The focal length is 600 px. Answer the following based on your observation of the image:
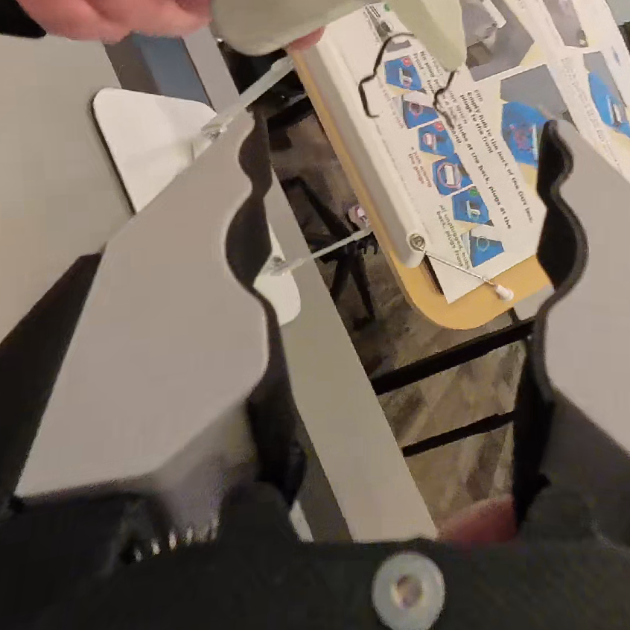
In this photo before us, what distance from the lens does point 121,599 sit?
5.8 centimetres

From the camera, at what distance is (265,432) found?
0.258ft

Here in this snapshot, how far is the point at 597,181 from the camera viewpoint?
99 millimetres

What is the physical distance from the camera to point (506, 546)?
0.06m

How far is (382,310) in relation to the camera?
275.9 centimetres

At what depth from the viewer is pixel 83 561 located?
0.07 m

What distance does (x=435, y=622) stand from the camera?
54mm

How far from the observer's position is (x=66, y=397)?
0.08m

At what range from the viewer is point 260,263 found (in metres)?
0.11

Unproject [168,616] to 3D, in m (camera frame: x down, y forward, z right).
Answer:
(0.022, 0.057, -0.011)
